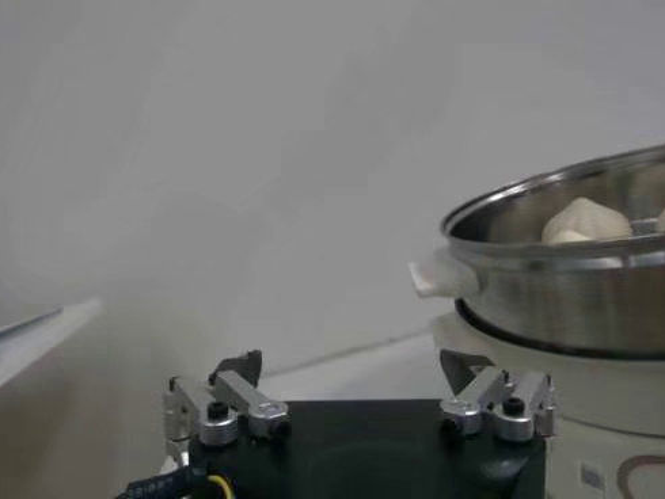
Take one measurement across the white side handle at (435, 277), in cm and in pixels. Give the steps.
Physical span ≈ 4.4 cm
Edge pixels: (415, 283), (469, 267)
Span in pixels = √((469 - 415)² + (283 - 267)²) = 56 px
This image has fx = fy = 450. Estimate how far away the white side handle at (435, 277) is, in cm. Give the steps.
Distance from the camera = focal length × physical span / span in pixels = 450 × 4.4 / 56 = 35.4 cm
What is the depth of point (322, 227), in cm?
68.4
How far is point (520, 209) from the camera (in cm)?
45.8
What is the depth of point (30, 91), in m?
0.652
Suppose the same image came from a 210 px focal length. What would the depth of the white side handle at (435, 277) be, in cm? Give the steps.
Distance from the camera = focal length × physical span / span in pixels = 210 × 4.4 / 56 = 16.5 cm
